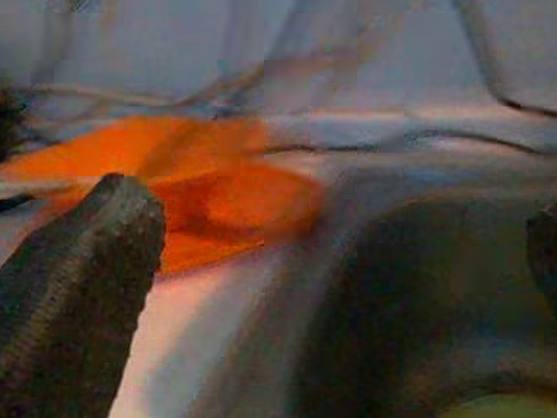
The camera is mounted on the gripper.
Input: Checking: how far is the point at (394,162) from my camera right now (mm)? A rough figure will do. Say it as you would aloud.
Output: five hundred twenty-nine millimetres
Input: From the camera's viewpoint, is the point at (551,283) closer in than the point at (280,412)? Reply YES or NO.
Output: YES
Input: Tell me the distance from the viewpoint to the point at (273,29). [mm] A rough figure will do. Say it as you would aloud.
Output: five hundred forty-eight millimetres
